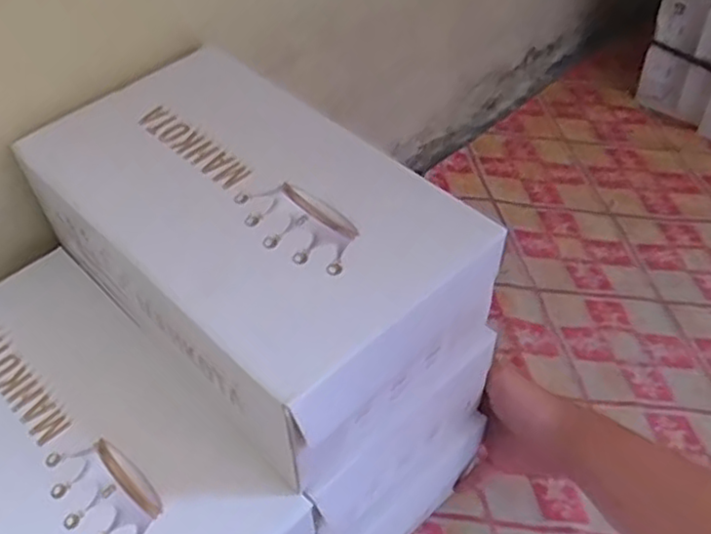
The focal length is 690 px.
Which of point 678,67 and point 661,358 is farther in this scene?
point 678,67

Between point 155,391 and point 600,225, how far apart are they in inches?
21.63

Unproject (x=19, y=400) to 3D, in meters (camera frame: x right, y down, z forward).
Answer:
(-0.209, 0.083, 0.427)

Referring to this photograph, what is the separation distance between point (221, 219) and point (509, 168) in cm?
51.8

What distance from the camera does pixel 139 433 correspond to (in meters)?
0.410

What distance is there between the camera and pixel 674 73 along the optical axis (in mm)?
850

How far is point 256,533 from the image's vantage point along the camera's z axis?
14.89 inches

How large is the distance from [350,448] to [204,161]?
0.647ft

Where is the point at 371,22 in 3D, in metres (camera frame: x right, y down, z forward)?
(0.014, -0.226, 0.646)

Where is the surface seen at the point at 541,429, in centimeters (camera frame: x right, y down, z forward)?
(12.8, 11.1, 47.6)

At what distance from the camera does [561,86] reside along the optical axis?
92.9 centimetres

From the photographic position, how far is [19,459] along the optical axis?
0.401 m

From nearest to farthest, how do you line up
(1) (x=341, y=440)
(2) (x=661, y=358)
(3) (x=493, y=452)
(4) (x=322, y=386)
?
1. (4) (x=322, y=386)
2. (1) (x=341, y=440)
3. (3) (x=493, y=452)
4. (2) (x=661, y=358)

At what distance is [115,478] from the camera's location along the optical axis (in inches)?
15.43

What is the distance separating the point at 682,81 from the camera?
845 millimetres

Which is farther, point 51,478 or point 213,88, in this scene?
point 213,88

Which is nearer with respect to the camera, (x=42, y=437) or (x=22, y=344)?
(x=42, y=437)

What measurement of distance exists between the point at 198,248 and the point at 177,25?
0.234 meters

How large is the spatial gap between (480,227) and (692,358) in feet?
1.271

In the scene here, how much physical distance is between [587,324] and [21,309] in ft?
1.673

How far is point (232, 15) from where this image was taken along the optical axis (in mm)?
553

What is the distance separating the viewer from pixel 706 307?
27.84 inches

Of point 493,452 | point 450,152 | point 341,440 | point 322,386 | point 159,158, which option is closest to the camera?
point 322,386
